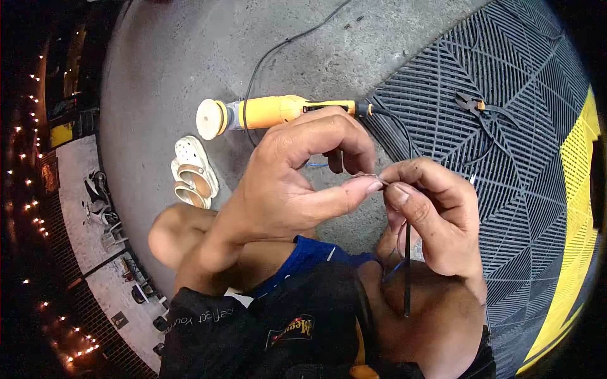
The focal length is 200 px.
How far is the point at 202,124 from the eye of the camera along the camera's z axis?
414mm

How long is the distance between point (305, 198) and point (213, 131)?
38.5 centimetres

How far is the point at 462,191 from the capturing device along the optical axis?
0.100 m

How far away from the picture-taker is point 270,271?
34.9cm

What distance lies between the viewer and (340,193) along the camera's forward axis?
0.121 m

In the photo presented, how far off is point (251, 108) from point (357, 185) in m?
0.384

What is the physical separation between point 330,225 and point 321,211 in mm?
427

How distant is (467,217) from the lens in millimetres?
97

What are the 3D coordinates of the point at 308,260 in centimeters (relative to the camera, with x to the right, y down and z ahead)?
(0.0, 15.4, 37.5)

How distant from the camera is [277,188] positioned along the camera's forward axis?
11.4 cm

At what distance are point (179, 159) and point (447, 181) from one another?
79.2 cm

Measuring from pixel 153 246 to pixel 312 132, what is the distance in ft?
1.010

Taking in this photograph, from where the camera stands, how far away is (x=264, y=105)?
1.318 ft

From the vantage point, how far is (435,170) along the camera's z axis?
110 mm

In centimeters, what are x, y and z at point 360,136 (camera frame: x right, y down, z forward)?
(3.1, -2.8, 10.8)

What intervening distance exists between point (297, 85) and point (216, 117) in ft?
0.680

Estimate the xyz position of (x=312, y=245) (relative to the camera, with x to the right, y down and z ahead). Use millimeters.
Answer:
(9, 130, 405)

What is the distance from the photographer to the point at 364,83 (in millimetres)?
368
